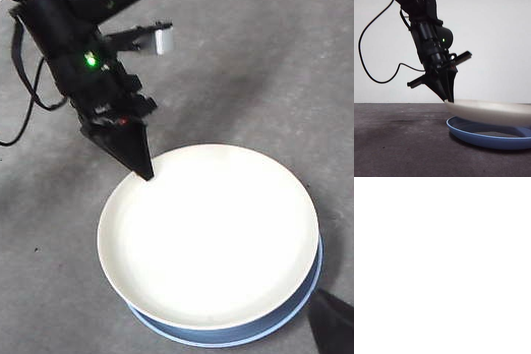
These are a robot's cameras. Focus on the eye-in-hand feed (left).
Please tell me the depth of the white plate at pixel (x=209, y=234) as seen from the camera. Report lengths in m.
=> 0.457 meters
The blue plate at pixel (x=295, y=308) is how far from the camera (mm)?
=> 390 millimeters
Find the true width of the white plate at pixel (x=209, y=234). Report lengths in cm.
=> 20.0 centimeters
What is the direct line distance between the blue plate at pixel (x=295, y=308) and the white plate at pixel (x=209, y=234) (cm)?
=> 10.8 centimeters
